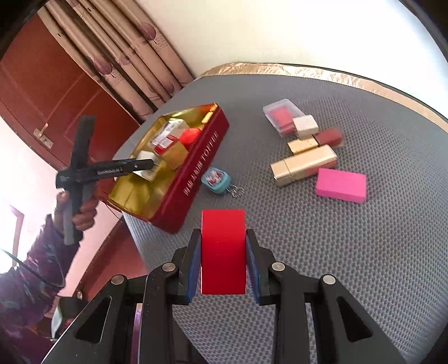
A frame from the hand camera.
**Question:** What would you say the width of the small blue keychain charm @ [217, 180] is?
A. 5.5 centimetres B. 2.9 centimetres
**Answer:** B. 2.9 centimetres

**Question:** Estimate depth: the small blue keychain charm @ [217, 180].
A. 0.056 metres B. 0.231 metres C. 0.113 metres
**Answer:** B. 0.231 metres

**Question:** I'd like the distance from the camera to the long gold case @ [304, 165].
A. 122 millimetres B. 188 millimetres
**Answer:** B. 188 millimetres

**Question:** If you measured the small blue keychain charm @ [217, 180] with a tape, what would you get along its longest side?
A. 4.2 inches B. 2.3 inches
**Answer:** B. 2.3 inches

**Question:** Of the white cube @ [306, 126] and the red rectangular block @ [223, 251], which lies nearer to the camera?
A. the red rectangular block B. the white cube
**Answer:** A. the red rectangular block

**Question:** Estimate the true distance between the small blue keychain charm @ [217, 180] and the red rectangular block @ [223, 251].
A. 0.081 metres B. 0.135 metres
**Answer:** B. 0.135 metres

